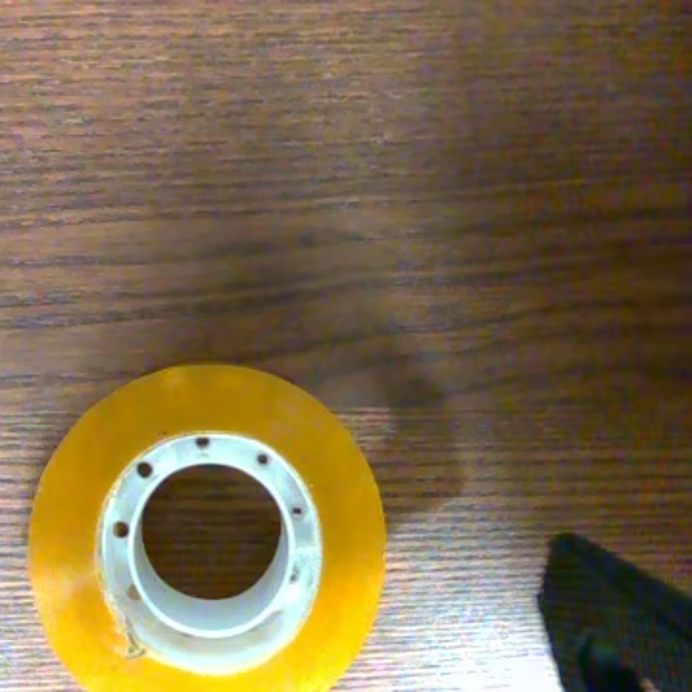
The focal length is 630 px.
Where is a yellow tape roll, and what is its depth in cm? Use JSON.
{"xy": [348, 548], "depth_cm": 9.6}
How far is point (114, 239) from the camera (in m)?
0.112
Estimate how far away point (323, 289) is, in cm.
11.5
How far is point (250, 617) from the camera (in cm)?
9.6
